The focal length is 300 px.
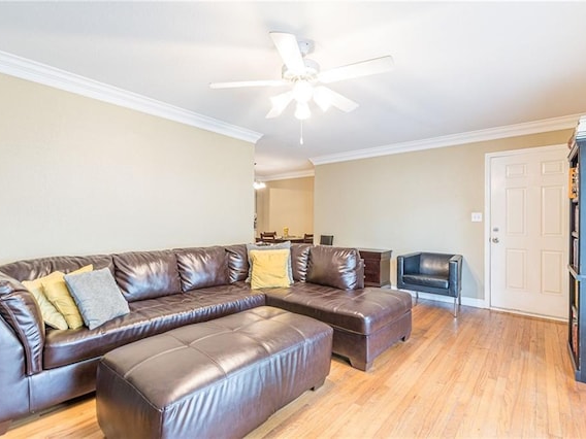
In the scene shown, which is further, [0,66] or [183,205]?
[183,205]

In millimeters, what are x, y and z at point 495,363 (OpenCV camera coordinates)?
(1708, 1211, 2506)

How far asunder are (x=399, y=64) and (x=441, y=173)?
2565 millimetres

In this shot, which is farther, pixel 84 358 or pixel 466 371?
pixel 466 371

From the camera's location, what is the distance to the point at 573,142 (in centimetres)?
231

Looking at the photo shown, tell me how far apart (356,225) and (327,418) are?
3892 mm

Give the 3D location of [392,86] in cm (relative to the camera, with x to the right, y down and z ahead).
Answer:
(91, -122, 274)

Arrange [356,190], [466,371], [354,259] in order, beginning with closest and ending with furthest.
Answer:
[466,371] → [354,259] → [356,190]

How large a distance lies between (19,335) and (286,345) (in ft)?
4.89

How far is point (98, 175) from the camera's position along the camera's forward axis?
2941 millimetres

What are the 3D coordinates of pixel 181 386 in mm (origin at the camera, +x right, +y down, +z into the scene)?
(-488, 734, 1328)

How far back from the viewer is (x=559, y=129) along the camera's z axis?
358 centimetres

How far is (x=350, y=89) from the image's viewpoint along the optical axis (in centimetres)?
281

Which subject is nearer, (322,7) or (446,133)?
(322,7)

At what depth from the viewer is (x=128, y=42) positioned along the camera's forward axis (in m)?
2.14

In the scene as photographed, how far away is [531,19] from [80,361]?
138 inches

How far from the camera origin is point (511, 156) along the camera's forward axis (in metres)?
3.92

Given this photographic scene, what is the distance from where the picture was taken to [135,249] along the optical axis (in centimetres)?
321

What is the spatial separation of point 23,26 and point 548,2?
322 centimetres

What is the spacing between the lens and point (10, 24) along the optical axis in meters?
1.99

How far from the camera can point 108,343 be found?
2.03 metres

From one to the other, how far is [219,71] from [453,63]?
1868 millimetres

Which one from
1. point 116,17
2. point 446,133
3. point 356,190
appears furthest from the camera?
point 356,190
